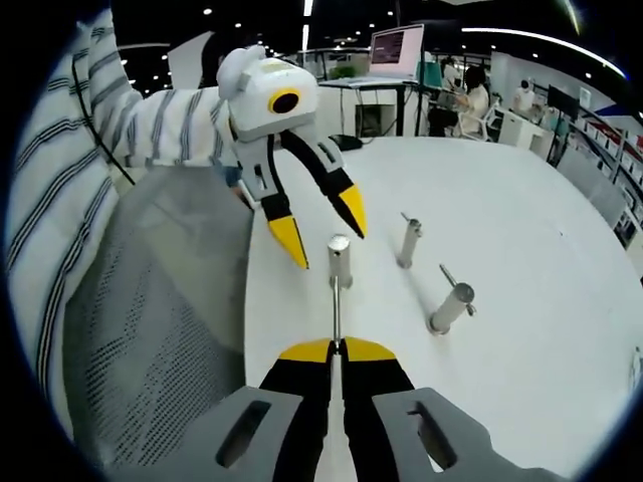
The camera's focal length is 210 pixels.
Q: Checking: how far is point [392, 249] from my camera right now in cm? Return JSON.
A: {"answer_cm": 26.0}
Q: Could you estimate how far point [200, 103] is from the camera in cm? Return JSON.
A: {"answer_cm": 18.4}
Q: Is point [474, 215] nearer the camera than point [477, 171] is? Return JSON.
A: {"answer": true}
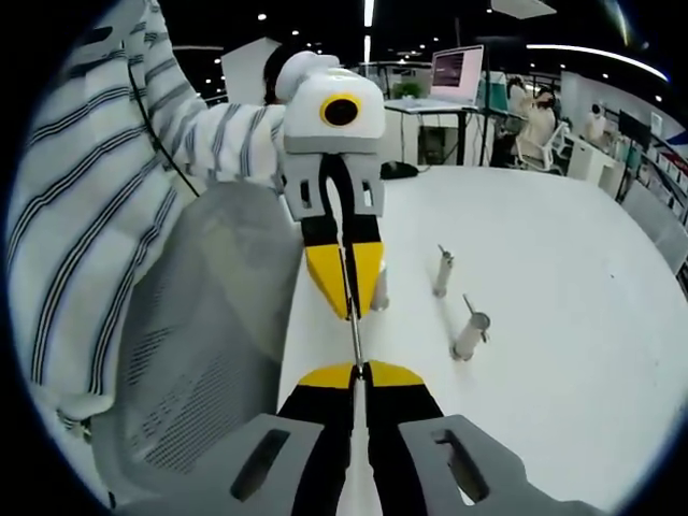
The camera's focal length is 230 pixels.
Q: Checking: how far is point [499, 311] from my camera right now in cm? Return JSON.
A: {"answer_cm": 23.9}
Q: Could you estimate how far point [331, 320] is from the camera in cm? Return JSON.
A: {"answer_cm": 26.2}
Q: Is point [378, 301] nearer the camera than point [442, 357] is? Return JSON.
A: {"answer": false}
